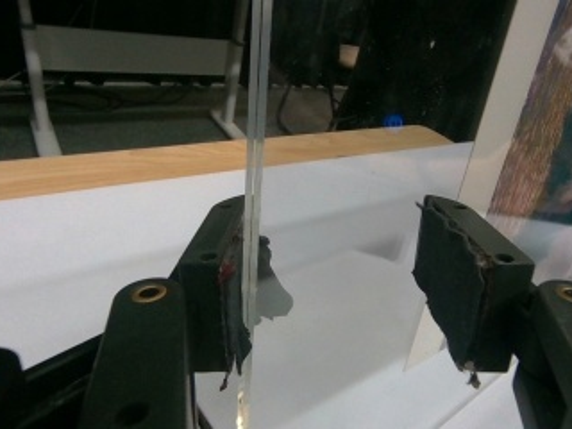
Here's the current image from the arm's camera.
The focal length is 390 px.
For my depth test, please say which of pixel <508, 335> and pixel <217, 65> is the farther object. Answer: Pixel <217, 65>.
Pixel <4, 65> and pixel <20, 315>: which of them is farther from the lens? Answer: Pixel <4, 65>.
Can you tell if pixel <490, 304> is closer to the camera than pixel <163, 174>? Answer: Yes.
Find the depth of pixel <127, 68>. Answer: 167.5 centimetres.
What's the distance between pixel <127, 68> and pixel <20, 315>? Answer: 170.6 centimetres.
